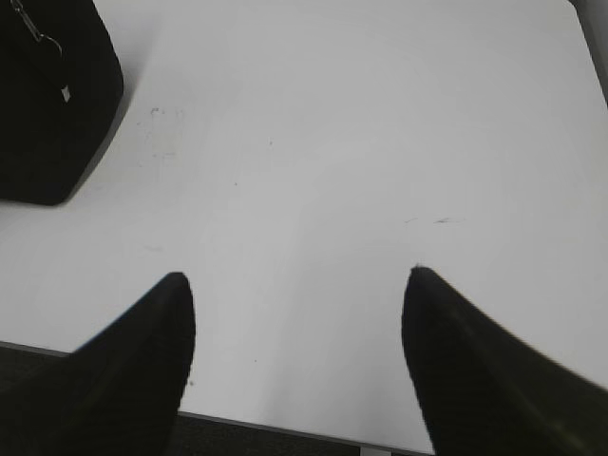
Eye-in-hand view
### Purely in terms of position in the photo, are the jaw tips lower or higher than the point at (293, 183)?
In the photo, the jaw tips appear lower than the point at (293, 183).

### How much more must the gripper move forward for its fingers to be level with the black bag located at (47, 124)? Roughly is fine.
The black bag located at (47, 124) is 25 cm ahead.

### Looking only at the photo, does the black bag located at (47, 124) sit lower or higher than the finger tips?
In the photo, the black bag located at (47, 124) appears higher than the finger tips.

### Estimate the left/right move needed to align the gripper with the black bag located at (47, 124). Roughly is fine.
It's 18 cm to the left.

